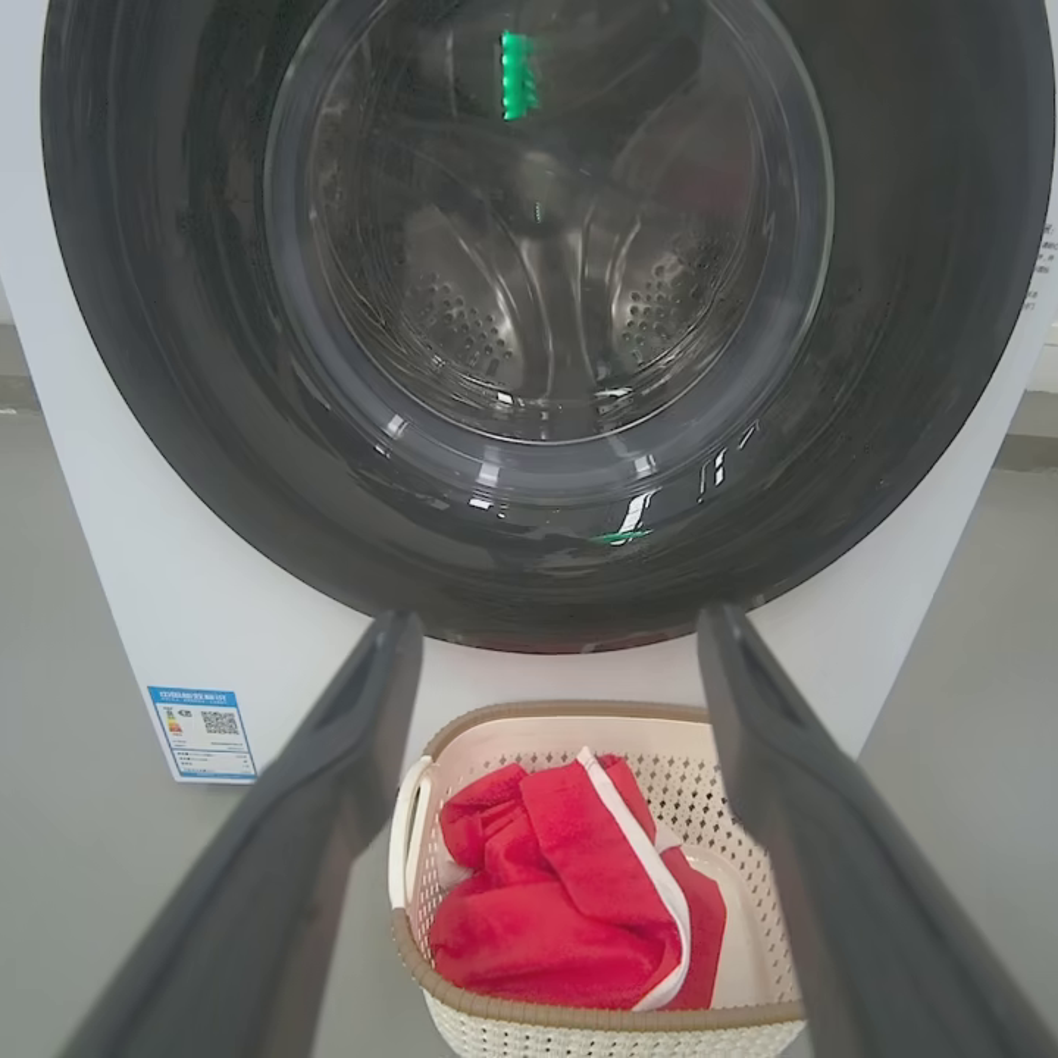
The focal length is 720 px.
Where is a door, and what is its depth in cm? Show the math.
Position in the image: (911, 340)
Opposite edges: (88, 326), (1013, 326)
Apparent size = 1013 - 88 = 925 px
True size: about 49.3 cm
Depth = focal length * true size / apparent size = 720 * 49.3 / 925 = 38.4 cm
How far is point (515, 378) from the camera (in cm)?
48.0
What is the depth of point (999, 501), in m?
1.26
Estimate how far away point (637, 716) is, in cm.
58.0
